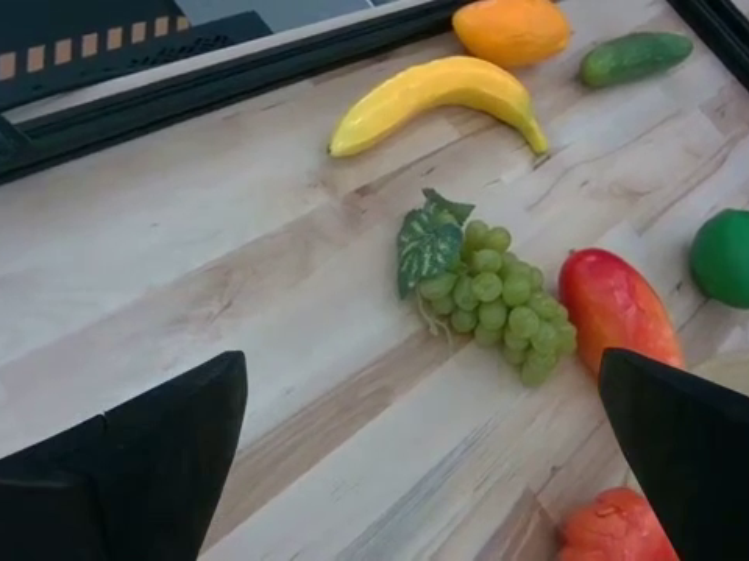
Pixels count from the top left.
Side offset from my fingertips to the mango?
About 14.5 cm right.
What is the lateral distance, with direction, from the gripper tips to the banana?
It's 3.4 cm right.
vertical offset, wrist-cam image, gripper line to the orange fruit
I'd say 11.5 cm up.
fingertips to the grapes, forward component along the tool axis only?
Something like 19.6 cm.
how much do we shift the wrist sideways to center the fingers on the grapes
Close to 6.5 cm right.
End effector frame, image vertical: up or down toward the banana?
Looks like up.
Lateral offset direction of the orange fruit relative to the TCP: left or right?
Should be right.
